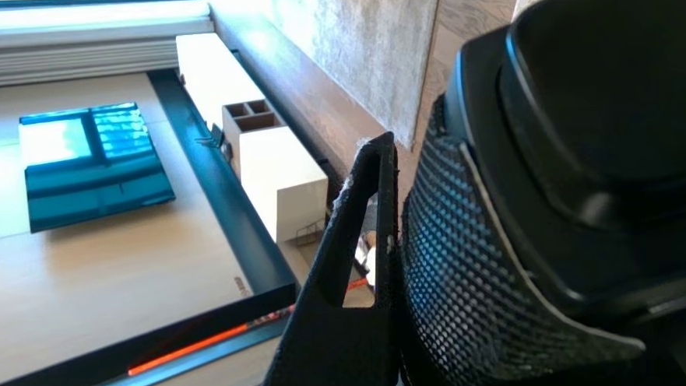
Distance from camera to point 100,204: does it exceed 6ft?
Yes.
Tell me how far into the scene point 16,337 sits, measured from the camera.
Roughly 8ft.
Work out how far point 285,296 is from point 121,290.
Roughly 3ft.
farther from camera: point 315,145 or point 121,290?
Point 315,145.
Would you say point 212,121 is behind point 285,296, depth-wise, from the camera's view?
Yes.
